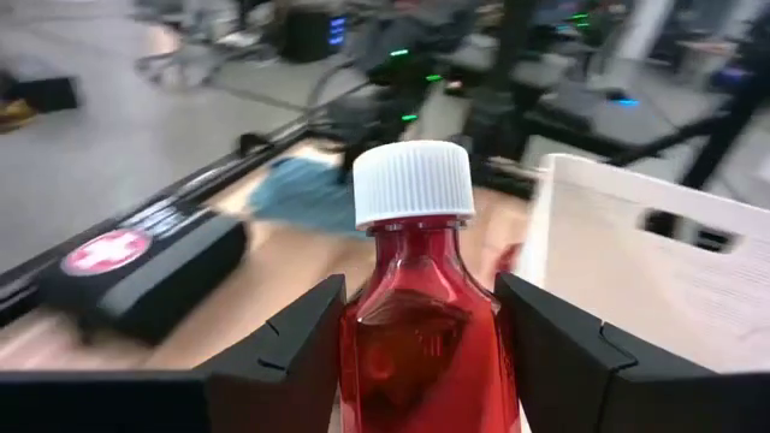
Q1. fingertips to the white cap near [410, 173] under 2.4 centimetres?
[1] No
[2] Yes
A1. [1]

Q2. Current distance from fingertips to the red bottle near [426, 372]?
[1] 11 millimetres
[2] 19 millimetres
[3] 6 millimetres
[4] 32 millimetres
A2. [4]

